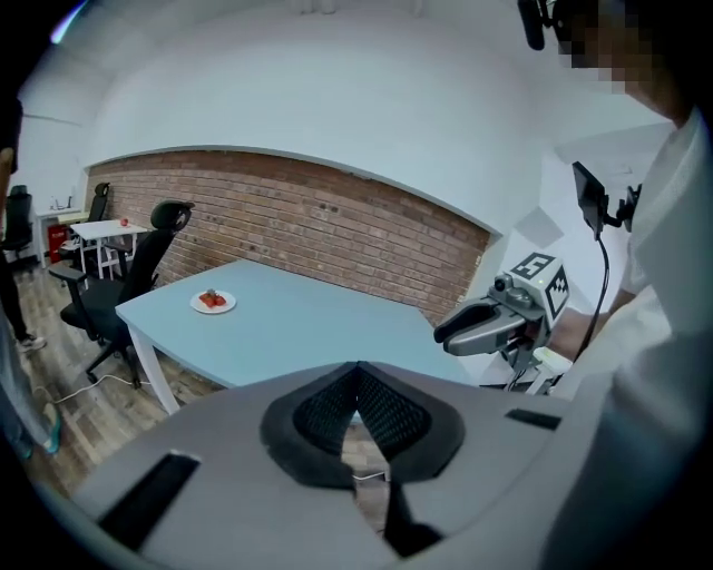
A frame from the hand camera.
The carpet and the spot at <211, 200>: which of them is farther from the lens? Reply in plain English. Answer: I can't find the carpet in this picture.
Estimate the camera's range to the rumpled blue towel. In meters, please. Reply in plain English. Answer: I can't see the rumpled blue towel here.
